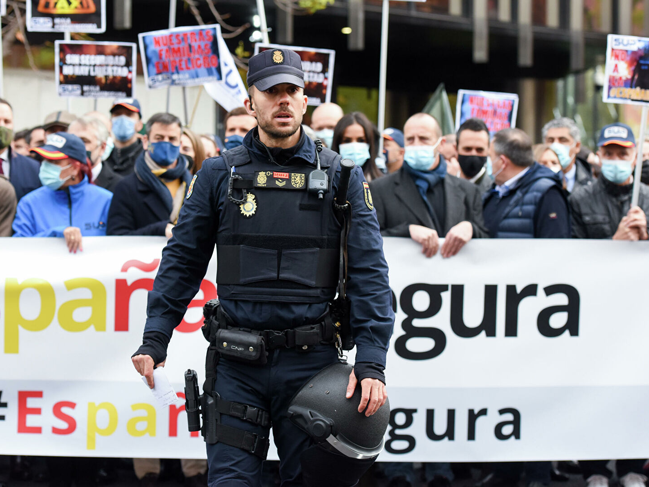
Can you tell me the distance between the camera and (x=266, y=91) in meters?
6.64

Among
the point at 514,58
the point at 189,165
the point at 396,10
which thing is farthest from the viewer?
the point at 514,58

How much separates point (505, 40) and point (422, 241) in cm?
3174

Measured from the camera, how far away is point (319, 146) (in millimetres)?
6818

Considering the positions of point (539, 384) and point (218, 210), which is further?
point (539, 384)

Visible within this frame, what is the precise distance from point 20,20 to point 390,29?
15948 mm

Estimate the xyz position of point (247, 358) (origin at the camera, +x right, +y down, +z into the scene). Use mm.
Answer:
(-281, 422, 6531)

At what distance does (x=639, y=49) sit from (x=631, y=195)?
39.8 inches

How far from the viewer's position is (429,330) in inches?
402

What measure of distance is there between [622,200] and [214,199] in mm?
5239

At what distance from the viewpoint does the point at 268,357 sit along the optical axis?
6.65m

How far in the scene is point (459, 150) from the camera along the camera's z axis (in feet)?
42.9

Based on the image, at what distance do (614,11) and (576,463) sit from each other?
3104 centimetres

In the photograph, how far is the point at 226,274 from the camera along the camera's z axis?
268 inches

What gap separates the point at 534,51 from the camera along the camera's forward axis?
143 ft

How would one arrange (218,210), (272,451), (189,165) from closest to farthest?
(218,210) → (272,451) → (189,165)

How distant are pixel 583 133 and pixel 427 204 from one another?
35.8 metres

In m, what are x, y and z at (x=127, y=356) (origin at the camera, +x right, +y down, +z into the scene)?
(-1.13, 0.64, 10.18)

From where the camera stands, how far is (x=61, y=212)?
1109 centimetres

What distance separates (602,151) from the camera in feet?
38.7

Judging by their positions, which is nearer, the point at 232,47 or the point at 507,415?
the point at 507,415

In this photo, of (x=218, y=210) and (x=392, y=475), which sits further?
(x=392, y=475)

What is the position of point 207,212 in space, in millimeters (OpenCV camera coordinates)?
(-455, -122, 6933)
